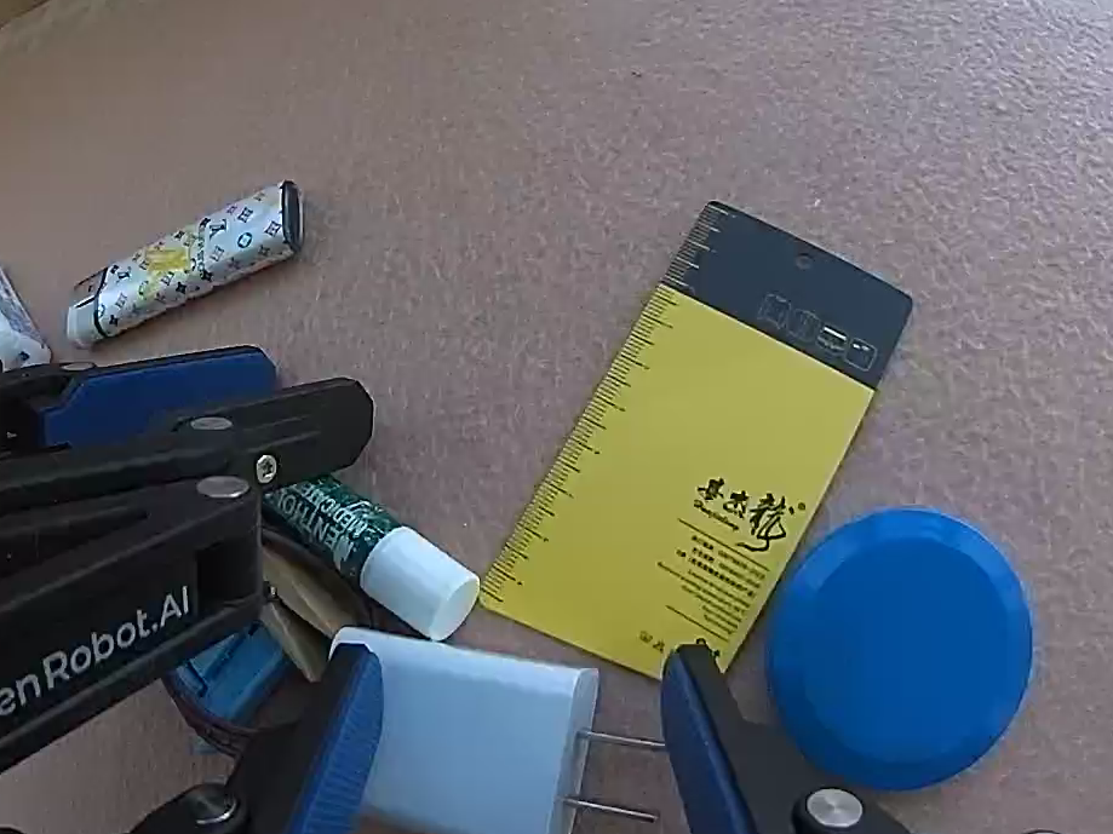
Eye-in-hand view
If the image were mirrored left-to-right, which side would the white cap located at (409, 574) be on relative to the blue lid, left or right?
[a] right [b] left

[a] right

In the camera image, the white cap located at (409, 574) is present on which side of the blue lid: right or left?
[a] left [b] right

[a] left

